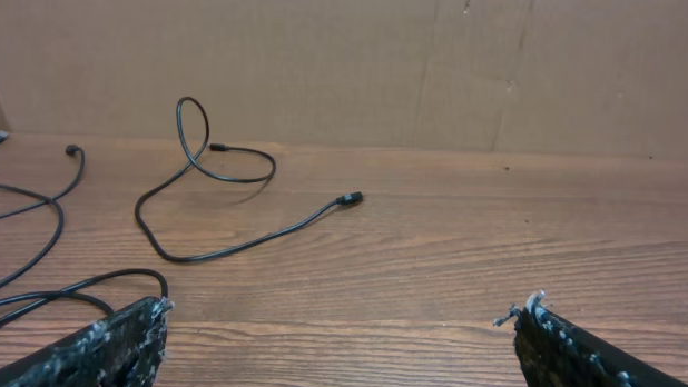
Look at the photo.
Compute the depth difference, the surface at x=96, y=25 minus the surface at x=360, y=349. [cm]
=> 24.2 centimetres
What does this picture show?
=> It shows black cables lying on a wooden surface in front of a plain brown backdrop, with two dark gripper fingers at the bottom edges.
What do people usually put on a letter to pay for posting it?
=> A postage stamp
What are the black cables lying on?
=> A brown wooden surface
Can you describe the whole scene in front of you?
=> A wood-grain surface stretches across the view, with a plain brown panel standing behind it. Black cables lie in loose curves on the left and towards the middle, while the right side is mostly clear. Your two dark, scuffed gripper fingers are apart at the bottom corners.
